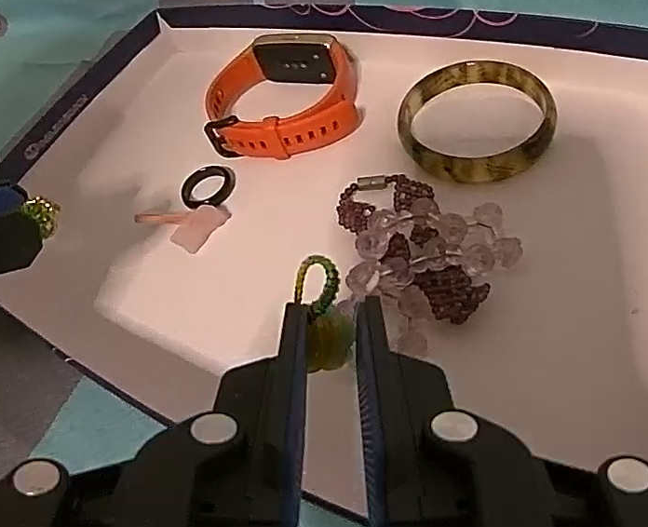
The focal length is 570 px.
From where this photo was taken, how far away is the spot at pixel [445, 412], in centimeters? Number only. 8.9
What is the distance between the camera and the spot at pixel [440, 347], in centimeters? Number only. 16.5
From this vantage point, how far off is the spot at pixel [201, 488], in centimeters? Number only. 7.5
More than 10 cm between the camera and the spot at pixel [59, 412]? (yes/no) yes
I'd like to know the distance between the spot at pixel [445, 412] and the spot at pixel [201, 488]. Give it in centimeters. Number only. 4.0
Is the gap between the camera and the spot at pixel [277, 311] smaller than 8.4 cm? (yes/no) no
